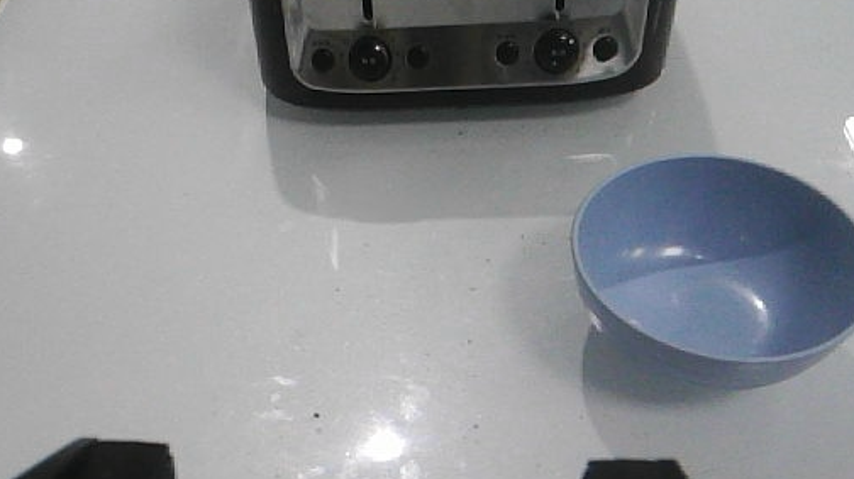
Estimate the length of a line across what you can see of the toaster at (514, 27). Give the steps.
True size: about 25.4 cm
Edge pixels: (255, 27), (670, 27)
Size in pixels = 670 - 255 = 415 px
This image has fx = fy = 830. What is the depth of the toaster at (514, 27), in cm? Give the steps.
Depth = focal length * true size / size in pixels = 830 * 25.4 / 415 = 50.8 cm
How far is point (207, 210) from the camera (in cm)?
51.0
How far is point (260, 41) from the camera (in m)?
0.528
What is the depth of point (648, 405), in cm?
40.4
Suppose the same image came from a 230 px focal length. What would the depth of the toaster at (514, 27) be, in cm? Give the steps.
Depth = focal length * true size / size in pixels = 230 * 25.4 / 415 = 14.1 cm
